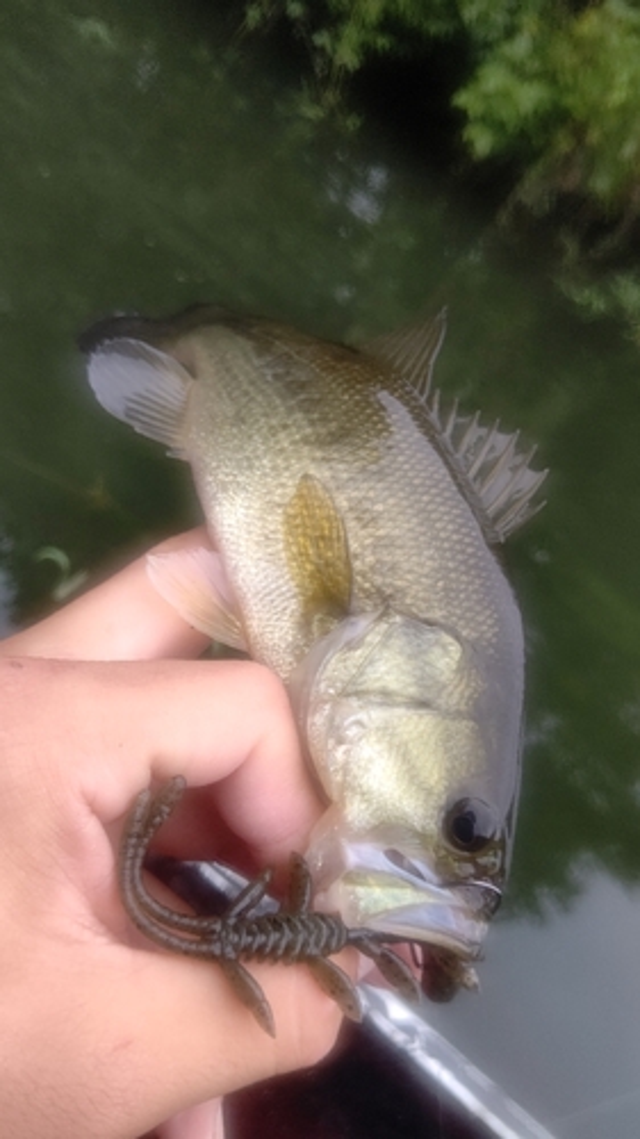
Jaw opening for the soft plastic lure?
It measures about 2.2cm.

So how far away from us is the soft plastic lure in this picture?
Somewhere near 21.9cm.

